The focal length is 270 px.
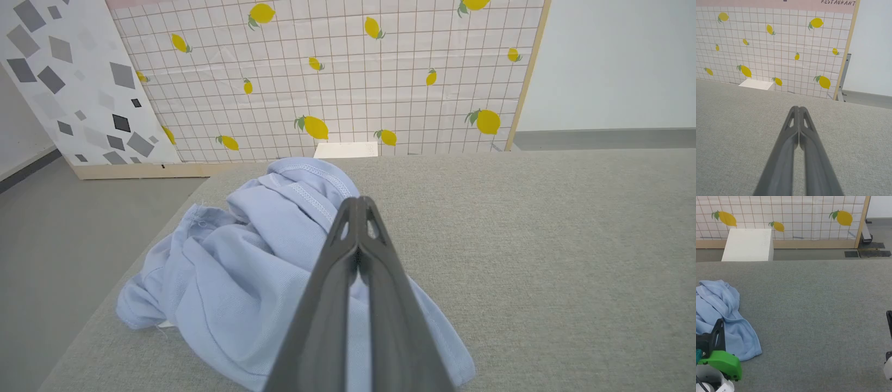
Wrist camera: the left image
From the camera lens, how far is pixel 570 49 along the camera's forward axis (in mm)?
840

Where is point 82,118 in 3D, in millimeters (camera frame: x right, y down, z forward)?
(-940, -247, 925)

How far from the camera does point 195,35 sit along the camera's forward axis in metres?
0.747

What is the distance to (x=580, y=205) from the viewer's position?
310 mm

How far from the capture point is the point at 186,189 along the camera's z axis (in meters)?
1.002

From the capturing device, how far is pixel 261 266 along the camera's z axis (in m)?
0.179

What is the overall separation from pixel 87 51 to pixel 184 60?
313 mm

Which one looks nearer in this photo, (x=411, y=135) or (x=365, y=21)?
(x=365, y=21)

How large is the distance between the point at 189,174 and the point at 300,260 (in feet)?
3.411

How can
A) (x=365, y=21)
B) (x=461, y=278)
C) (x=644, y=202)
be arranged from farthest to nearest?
(x=365, y=21), (x=644, y=202), (x=461, y=278)

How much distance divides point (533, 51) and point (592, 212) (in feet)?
2.016

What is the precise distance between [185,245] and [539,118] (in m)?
1.186

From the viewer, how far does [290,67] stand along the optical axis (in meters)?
0.784

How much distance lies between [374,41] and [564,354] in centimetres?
75.5

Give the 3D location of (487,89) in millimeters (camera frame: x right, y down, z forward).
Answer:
(413, -285, 780)

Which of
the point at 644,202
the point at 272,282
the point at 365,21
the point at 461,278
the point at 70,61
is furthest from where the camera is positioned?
the point at 70,61

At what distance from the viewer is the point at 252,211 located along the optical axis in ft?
0.695

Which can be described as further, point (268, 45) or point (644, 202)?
point (268, 45)

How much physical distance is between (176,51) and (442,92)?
2.608ft

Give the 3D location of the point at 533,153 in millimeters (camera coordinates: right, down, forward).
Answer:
(299, -55, 422)

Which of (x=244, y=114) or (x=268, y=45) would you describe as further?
(x=244, y=114)

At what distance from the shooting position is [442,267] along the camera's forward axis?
256 mm

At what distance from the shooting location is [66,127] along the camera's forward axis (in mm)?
949
